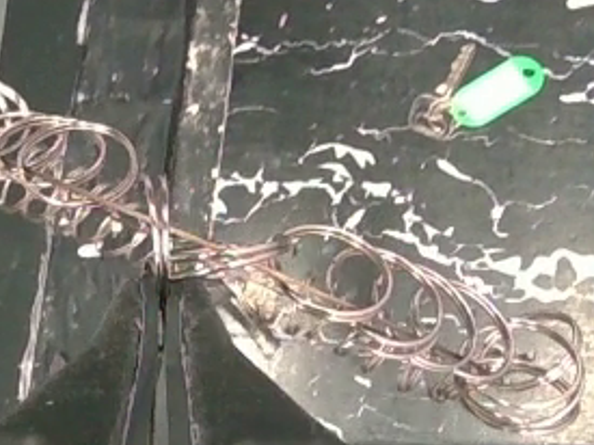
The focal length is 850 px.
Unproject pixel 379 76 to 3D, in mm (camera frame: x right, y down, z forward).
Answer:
(43, -79, 466)

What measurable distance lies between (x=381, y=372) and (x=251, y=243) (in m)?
0.095

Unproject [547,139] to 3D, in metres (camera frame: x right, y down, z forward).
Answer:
(0.125, -0.042, 0.447)

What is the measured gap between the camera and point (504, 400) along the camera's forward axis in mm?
430

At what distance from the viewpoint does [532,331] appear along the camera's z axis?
1.424 feet

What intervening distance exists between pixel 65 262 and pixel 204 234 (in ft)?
0.281

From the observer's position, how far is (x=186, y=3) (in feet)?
1.619

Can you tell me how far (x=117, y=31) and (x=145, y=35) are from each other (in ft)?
0.060

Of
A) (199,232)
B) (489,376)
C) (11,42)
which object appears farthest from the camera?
(11,42)

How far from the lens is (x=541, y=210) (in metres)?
0.443

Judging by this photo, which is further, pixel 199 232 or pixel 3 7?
pixel 3 7

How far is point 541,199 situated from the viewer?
44.4 cm

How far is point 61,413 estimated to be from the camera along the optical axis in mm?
83

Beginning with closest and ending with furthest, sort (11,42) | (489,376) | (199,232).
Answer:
(489,376), (199,232), (11,42)

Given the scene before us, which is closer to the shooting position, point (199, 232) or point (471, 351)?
point (471, 351)

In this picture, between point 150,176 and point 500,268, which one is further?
point 150,176

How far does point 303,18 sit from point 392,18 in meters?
0.049

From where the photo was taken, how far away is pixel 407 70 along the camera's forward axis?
464 millimetres

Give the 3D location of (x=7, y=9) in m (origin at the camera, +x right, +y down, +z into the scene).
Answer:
(-0.182, -0.135, 0.511)

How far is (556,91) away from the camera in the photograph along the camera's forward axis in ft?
1.475

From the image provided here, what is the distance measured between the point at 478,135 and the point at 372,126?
5.4cm

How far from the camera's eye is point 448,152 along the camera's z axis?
1.491 ft

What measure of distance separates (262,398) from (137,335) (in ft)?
0.083
